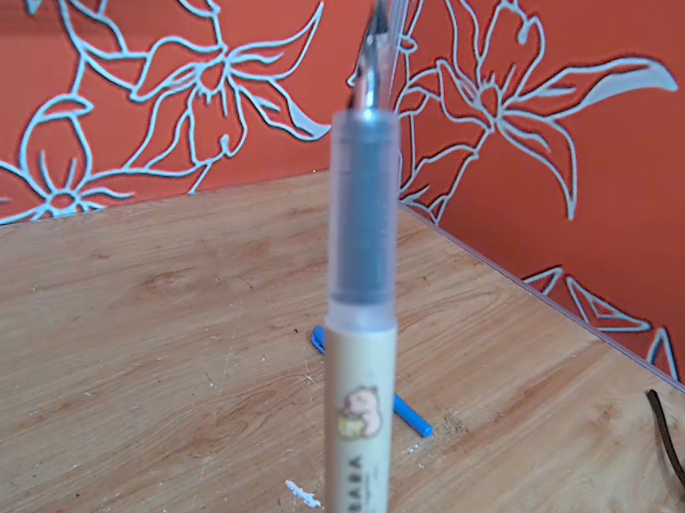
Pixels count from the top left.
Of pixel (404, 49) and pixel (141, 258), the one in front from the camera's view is pixel (141, 258).
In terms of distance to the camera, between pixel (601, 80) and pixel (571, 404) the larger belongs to pixel (601, 80).
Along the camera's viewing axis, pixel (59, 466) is 0.313 m out.
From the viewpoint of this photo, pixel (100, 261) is 0.501 m away.
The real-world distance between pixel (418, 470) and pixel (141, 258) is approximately 0.342 m.
